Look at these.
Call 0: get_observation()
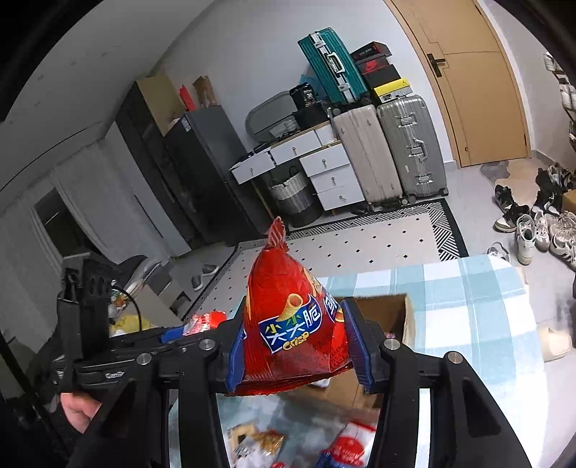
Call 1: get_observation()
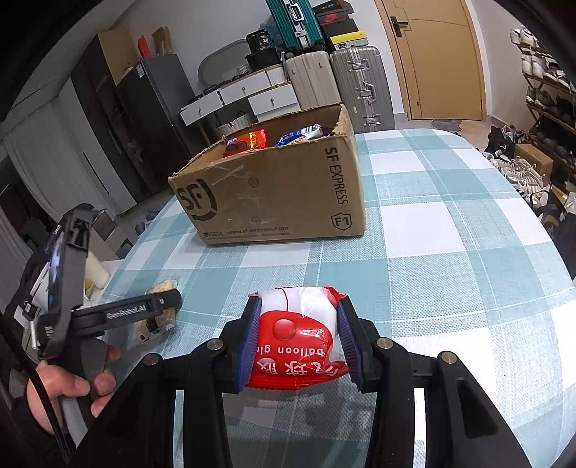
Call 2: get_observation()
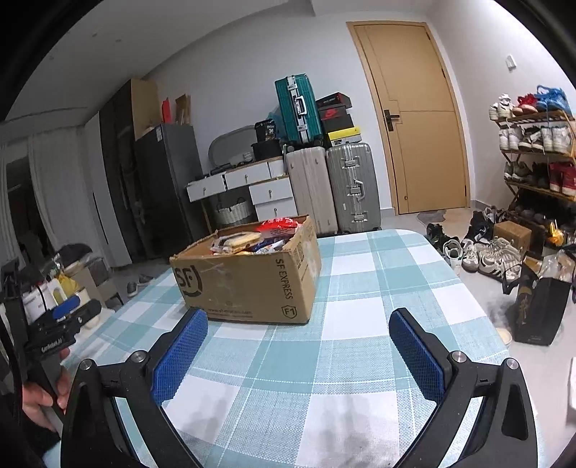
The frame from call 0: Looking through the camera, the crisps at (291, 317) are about 0.09m away.
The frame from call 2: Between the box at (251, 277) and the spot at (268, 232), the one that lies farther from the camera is the spot at (268, 232).
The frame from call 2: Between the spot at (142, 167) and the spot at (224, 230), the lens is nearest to the spot at (224, 230).
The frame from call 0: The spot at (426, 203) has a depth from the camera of 1.37m.
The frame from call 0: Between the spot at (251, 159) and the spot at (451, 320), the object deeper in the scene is the spot at (251, 159).
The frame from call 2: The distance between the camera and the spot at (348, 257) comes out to 0.43m.
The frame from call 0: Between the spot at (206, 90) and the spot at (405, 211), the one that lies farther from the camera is the spot at (206, 90).
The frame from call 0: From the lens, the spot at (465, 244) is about 0.92m away.
